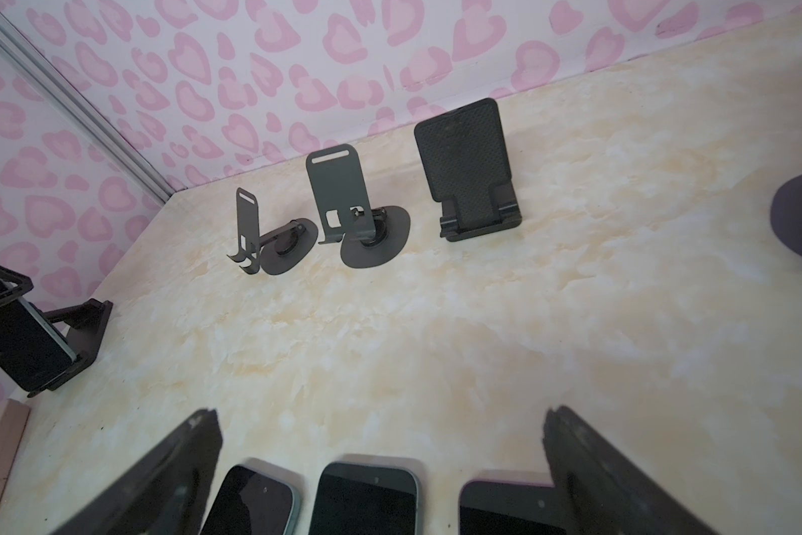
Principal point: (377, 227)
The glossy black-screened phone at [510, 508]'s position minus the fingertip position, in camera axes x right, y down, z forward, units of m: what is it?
(0.070, 0.084, 0.082)
